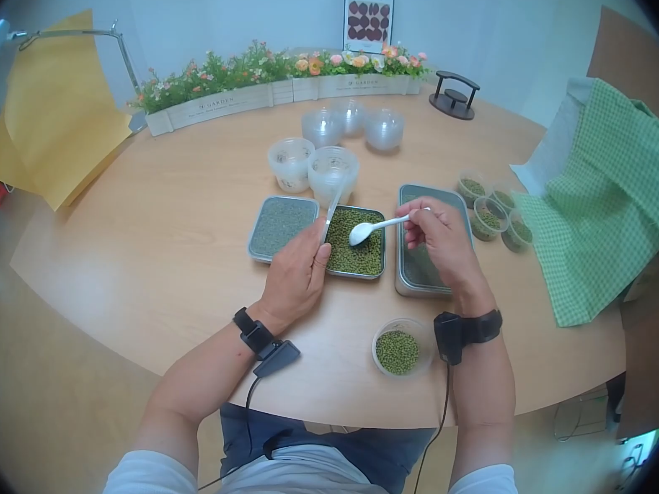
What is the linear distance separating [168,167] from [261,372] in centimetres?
55.8

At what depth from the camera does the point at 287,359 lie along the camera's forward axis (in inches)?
13.26

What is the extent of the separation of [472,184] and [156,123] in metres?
0.923

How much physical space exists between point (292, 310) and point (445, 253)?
0.206 metres

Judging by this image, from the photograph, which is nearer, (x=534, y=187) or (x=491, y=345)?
(x=491, y=345)

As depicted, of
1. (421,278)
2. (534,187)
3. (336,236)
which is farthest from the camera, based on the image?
(534,187)

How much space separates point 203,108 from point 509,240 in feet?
2.975

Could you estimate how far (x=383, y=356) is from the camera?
1.181ft

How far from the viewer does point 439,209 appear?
31.3cm

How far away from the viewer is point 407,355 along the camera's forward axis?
35.6 centimetres

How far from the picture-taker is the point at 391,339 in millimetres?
378

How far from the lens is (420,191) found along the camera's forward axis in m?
0.478

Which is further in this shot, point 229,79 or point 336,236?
point 229,79

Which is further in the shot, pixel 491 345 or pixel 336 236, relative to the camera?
pixel 336 236

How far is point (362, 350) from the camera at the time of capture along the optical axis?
373 millimetres

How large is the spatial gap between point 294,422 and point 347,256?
40.4 centimetres

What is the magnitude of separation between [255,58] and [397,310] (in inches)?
29.51

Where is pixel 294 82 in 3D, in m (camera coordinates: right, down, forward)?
(-0.105, -0.517, 0.686)

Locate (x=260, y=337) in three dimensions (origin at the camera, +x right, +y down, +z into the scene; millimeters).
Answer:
(-91, 121, 319)

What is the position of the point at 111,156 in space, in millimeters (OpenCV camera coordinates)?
(-705, -291, 573)

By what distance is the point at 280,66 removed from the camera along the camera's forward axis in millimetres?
613

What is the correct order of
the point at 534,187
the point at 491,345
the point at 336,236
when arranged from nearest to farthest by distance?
the point at 491,345 < the point at 336,236 < the point at 534,187

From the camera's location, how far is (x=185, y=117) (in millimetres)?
638
